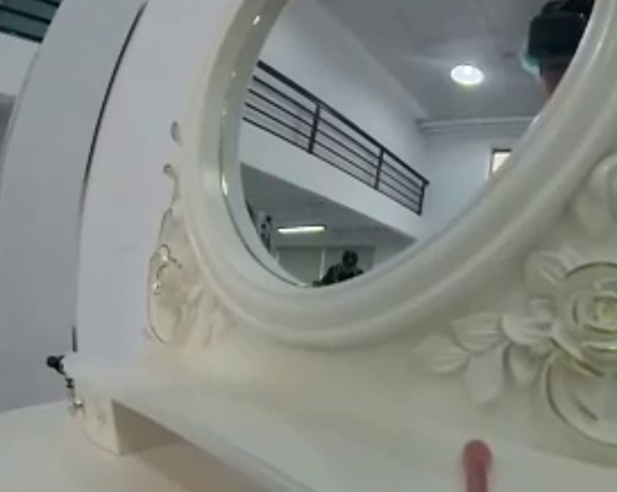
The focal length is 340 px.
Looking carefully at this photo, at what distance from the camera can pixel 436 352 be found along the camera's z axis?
0.22 metres

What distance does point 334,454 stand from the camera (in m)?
0.18

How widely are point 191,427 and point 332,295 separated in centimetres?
14.6

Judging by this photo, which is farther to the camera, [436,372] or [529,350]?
[436,372]

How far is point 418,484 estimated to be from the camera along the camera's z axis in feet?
0.46

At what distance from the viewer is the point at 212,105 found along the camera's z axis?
51.7 cm

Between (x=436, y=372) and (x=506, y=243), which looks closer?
(x=506, y=243)

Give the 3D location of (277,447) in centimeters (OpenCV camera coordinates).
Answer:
(-2.7, 11.7, 19.5)

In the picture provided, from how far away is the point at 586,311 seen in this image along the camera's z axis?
0.15 m

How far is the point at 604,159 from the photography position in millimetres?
167

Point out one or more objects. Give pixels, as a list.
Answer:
- stick (475, 490)

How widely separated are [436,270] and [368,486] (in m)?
0.15

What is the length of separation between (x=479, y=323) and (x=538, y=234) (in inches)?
2.78

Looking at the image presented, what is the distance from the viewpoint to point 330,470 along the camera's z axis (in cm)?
16.2

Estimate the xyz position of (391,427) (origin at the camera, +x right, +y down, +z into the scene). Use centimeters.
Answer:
(5.4, 13.3, 23.0)

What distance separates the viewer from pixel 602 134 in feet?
0.55

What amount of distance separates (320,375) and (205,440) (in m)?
0.11

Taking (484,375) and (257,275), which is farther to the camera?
(257,275)
